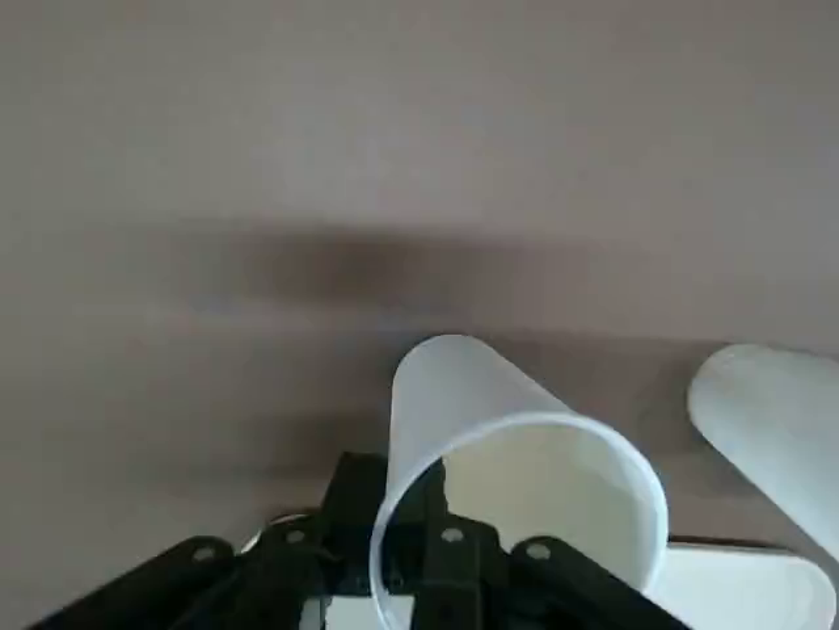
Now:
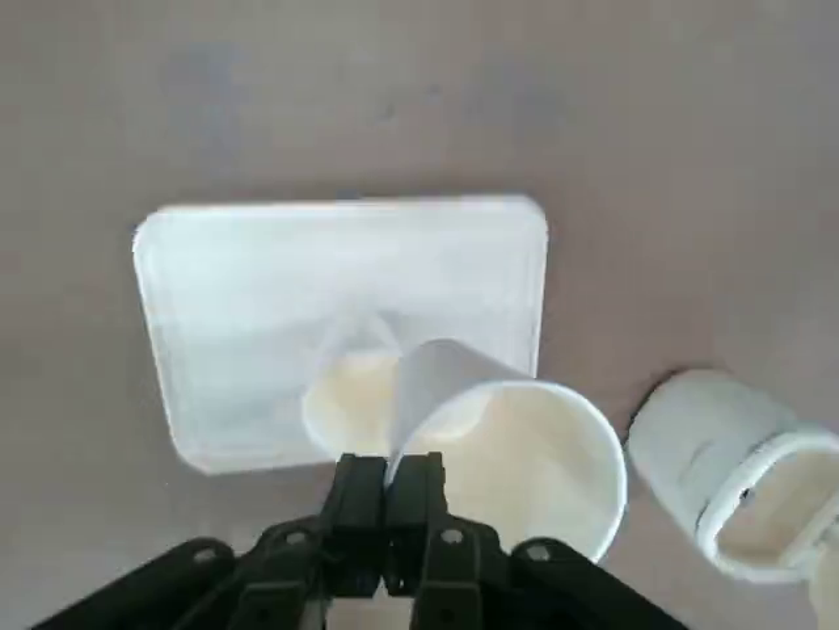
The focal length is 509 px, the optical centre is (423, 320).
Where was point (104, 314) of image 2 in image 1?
out of view
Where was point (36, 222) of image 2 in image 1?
[102, 509]
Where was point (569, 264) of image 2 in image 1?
out of view
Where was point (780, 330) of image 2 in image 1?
out of view
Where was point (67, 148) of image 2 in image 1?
[177, 419]
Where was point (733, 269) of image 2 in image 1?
out of view
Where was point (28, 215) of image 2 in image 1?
[93, 500]
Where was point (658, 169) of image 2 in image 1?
out of view
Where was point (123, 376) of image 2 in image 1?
out of view
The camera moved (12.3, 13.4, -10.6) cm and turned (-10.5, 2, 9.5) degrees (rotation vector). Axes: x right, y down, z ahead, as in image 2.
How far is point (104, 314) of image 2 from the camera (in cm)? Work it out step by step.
Match in image 1: out of view, so can't triangulate
Estimated depth ≈ 37.1 cm
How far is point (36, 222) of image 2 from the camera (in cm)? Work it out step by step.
Match in image 1: (102, 509)
Lens distortion: small
Corrected for the turn = (102, 509) rotated by (10.5, -2, -9.5) degrees = (123, 461)
Parallax in y = 461 - 222 = 239 px
Pixels from centre = 461 - 320 = 141 px
Depth = (focal length * move down - pixels from centre * move ahead) / parallax = (509 * 13.4 - 141 * (-10.6)) / 239 = (6820.6 - (-1494.6)) / 239 = 8315.2 / 239 = 34.8 cm
